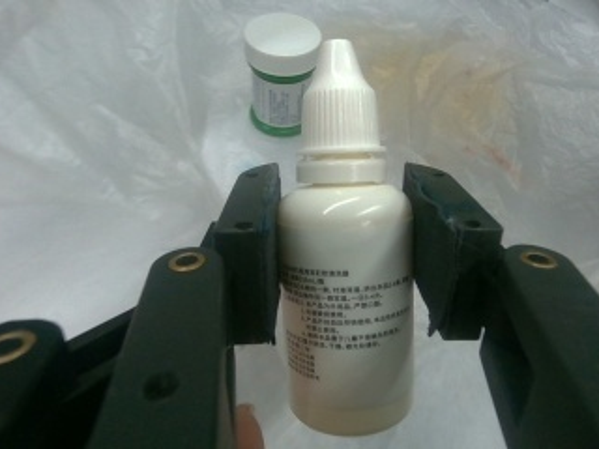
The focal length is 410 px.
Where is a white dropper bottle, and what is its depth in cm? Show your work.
Location: (347, 281)
Edges: (279, 237), (410, 237)
Size in the image = 410 - 279 = 131 px
Real size ≈ 2.6 cm
Depth = focal length * real size / size in the image = 410 * 2.6 / 131 = 8.1 cm
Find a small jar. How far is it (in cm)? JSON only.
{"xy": [279, 73], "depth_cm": 20.6}
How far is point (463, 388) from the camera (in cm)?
16.8
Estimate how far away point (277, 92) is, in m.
0.217
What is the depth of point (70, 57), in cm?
25.8
